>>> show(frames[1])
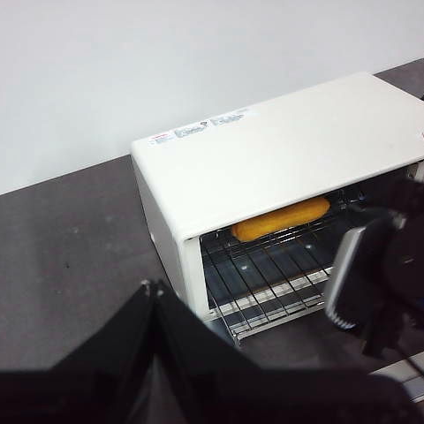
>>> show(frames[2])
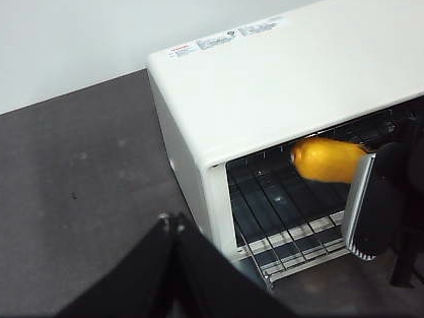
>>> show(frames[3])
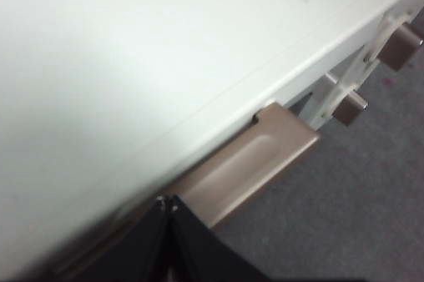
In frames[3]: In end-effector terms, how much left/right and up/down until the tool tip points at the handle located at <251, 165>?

right 3.5 cm / up 0.0 cm

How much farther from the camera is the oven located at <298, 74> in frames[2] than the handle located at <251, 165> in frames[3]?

29.0 cm

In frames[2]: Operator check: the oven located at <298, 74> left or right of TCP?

right

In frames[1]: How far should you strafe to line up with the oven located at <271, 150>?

right 13.5 cm

